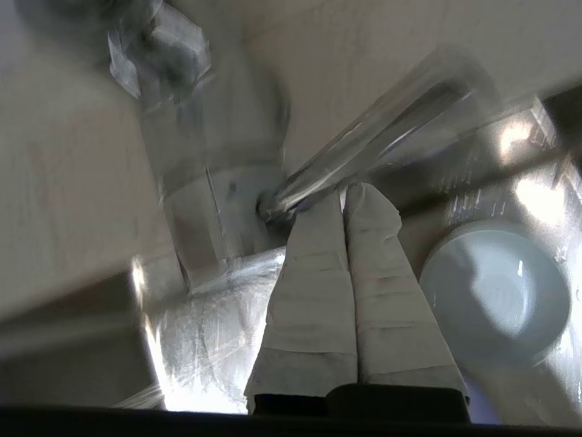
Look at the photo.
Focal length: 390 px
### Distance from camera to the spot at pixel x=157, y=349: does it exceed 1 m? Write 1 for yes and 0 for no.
0

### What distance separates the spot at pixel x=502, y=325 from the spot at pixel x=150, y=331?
0.357 m.

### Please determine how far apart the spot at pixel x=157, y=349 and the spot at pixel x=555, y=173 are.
0.432 m.

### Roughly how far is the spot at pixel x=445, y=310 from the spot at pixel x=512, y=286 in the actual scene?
0.063 m.

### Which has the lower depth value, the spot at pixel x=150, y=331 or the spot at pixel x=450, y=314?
The spot at pixel x=450, y=314.

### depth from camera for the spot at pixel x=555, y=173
0.343 m.

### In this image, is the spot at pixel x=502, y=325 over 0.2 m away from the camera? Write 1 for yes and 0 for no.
1

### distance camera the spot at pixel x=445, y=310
0.362 m.

